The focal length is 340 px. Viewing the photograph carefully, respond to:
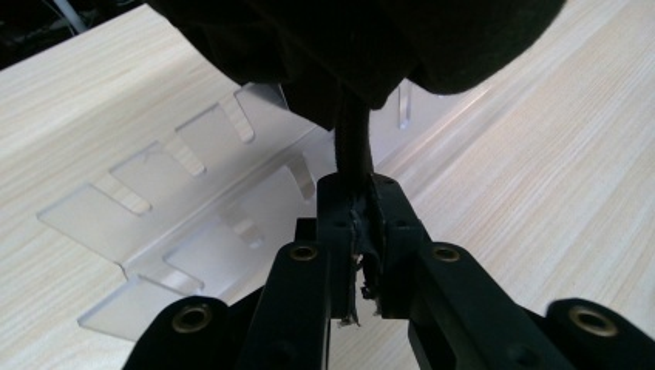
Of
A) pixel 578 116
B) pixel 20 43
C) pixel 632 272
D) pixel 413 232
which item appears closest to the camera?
pixel 413 232

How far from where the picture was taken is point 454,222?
21.2 cm

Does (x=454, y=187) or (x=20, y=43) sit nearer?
(x=454, y=187)

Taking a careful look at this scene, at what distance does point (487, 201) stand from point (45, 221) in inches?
9.74

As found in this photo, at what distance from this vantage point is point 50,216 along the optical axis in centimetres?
16.1

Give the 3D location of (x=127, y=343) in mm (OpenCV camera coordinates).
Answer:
(-115, 91, 192)

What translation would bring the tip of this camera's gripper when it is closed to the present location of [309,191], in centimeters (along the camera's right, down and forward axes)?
(-1.9, -0.4, 7.2)

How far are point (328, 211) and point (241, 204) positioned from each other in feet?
0.255

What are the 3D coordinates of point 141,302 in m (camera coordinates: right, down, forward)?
(-0.081, 0.051, 0.145)

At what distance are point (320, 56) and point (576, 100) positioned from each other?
0.278 meters

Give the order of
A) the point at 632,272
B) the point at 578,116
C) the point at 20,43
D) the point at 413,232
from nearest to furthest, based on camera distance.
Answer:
the point at 413,232 → the point at 632,272 → the point at 578,116 → the point at 20,43

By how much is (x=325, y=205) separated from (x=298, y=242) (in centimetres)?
1.8

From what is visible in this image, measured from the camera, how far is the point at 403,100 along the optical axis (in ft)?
0.684

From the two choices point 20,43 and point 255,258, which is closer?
point 255,258

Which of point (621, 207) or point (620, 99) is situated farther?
point (620, 99)

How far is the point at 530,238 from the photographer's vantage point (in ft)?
0.662

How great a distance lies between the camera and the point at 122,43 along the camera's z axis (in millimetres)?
364

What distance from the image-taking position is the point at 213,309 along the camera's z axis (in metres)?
0.061

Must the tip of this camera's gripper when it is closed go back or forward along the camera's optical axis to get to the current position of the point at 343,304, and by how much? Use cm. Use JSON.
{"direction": "back", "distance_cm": 3.0}

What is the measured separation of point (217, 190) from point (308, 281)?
0.585ft

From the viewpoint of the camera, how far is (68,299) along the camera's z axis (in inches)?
8.23

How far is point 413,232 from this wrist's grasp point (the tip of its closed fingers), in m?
0.035

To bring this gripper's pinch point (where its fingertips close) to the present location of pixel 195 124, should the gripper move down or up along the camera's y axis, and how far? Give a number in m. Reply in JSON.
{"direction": "up", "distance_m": 0.042}

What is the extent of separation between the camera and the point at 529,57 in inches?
11.36

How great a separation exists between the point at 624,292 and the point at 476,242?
78mm

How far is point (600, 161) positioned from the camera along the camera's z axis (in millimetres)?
226

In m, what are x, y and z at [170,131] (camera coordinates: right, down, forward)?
(-0.132, -0.045, 0.282)
